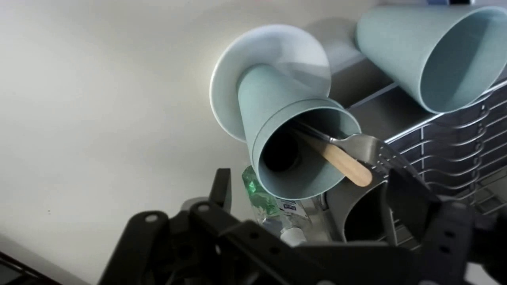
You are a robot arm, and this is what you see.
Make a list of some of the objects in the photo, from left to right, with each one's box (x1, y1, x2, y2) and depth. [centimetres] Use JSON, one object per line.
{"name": "white bowl", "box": [210, 25, 331, 142], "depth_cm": 31.7}
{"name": "light green cup", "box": [238, 65, 360, 200], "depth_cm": 23.0}
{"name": "clear plastic bottle", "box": [242, 166, 311, 246], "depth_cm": 33.3}
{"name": "wooden utensil handle", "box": [295, 131, 373, 187], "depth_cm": 20.2}
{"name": "light green cup", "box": [356, 6, 507, 113], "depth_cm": 27.6}

